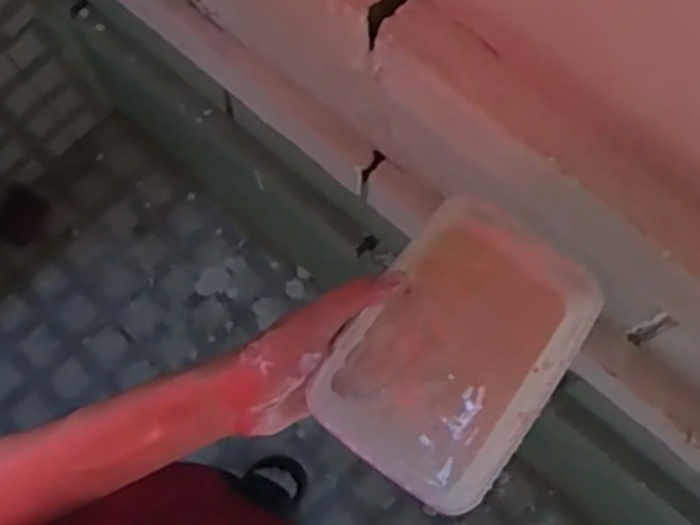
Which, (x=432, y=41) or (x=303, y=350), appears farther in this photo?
(x=432, y=41)

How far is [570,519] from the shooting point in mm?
1512

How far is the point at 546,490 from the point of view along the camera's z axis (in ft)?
4.928

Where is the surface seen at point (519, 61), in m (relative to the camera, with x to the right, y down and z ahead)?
(0.124, -0.148, 0.559)

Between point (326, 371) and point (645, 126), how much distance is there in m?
0.272

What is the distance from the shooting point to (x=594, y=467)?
151.2cm

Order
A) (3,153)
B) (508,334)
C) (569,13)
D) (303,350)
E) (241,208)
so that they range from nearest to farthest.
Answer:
(303,350) < (508,334) < (569,13) < (3,153) < (241,208)

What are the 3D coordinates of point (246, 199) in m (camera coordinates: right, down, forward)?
(-0.218, -0.133, 1.608)

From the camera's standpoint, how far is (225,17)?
0.863 metres

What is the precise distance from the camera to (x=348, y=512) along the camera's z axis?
1.488 meters

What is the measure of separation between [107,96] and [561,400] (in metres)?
1.093

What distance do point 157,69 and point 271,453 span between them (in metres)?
0.759

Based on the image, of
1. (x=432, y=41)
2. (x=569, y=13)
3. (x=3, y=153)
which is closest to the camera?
(x=569, y=13)

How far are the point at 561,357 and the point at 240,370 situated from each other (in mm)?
187

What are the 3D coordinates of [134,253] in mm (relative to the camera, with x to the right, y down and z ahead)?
(-453, -19, 1602)

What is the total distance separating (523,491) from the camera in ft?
4.976

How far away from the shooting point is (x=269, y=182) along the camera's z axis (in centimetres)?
158.6

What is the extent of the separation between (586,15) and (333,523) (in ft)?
3.921

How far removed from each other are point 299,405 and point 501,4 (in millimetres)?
320

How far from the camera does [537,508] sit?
1503 millimetres

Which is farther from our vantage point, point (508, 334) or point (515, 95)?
point (515, 95)

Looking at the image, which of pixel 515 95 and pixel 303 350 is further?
pixel 515 95

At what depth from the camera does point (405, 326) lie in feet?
1.563
